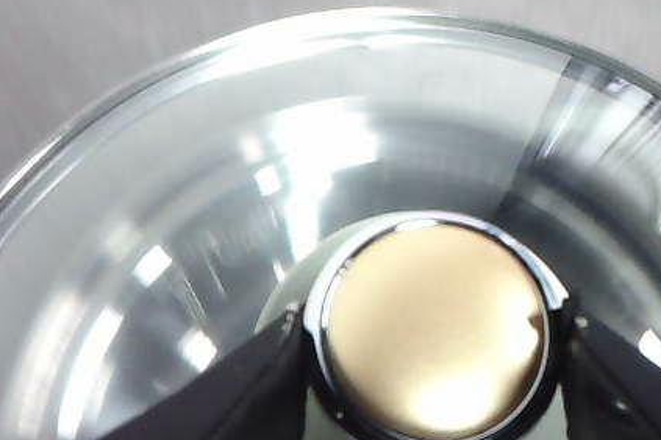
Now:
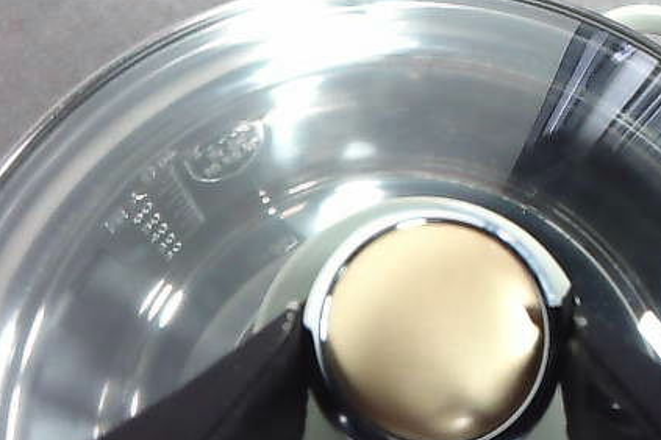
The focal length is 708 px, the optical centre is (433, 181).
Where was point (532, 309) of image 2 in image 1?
moved
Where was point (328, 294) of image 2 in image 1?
moved
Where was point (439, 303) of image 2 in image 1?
moved
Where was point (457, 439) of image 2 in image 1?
moved
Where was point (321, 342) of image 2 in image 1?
moved
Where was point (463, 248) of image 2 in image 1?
moved
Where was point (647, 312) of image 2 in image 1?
hidden
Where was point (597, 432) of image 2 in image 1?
on the gripper
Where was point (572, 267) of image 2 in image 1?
hidden
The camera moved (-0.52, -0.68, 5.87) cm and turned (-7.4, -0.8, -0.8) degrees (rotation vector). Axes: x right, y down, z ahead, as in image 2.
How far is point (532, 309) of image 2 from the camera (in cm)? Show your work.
In image 1: it moved, so can't triangulate
Depth ≈ 11.5 cm
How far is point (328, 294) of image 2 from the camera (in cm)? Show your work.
In image 1: it moved, so can't triangulate
Depth ≈ 11.6 cm
